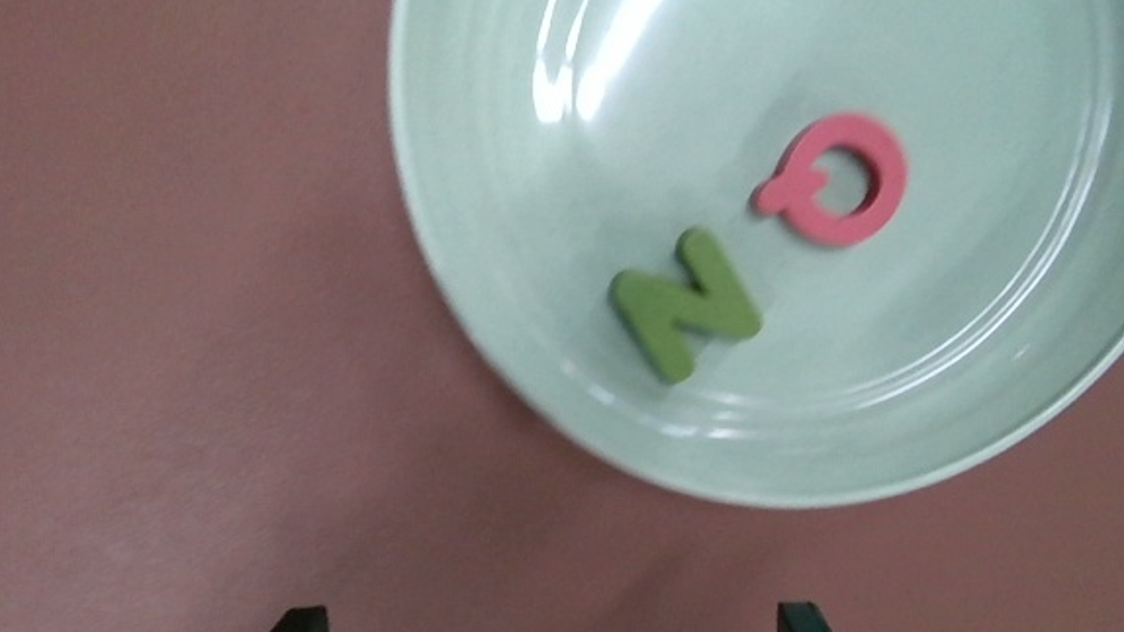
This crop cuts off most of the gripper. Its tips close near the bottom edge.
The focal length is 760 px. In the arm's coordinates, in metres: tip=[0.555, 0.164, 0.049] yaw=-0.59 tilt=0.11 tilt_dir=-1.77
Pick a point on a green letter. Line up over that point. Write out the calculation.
Green letter: at (658, 308)
Where the gripper would land: (555, 508)
Gap right in the image ≈ 0.027 m
Gap up in the image ≈ 0.060 m
Image right, in the arm's axes = (cos(yaw), sin(yaw)) = (cos(-0.59), sin(-0.59)) = (0.831, -0.556)
Image up, in the arm's axes = (-sin(yaw), cos(yaw)) = (0.556, 0.831)
Move = gap right × image right + gap up × image up = 0.027 × (0.831, -0.556) + 0.060 × (0.556, 0.831) = (0.056, 0.035) m
Goal = tip + move = (0.555, 0.164) + (0.056, 0.035) = (0.611, 0.199) m
Length of the move = √(0.056² + 0.035²) = 0.066 m
Already lined up (within 0.02 m)? 0.066 ≥ 0.02, so no
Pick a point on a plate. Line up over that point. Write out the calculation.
Plate: at (619, 40)
Where the gripper would land: (555, 508)
Gap right in the image ≈ 0.018 m
Gap up in the image ≈ 0.126 m
Image right, in the arm's axes = (cos(yaw), sin(yaw)) = (cos(-0.59), sin(-0.59)) = (0.831, -0.556)
Image up, in the arm's axes = (-sin(yaw), cos(yaw)) = (0.556, 0.831)
Move = gap right × image right + gap up × image up = 0.018 × (0.831, -0.556) + 0.126 × (0.556, 0.831) = (0.085, 0.095) m
Goal = tip + move = (0.555, 0.164) + (0.085, 0.095) = (0.640, 0.259) m
Length of the move = √(0.085² + 0.095²) = 0.127 m
Already lined up (within 0.02 m)? 0.127 ≥ 0.02, so no
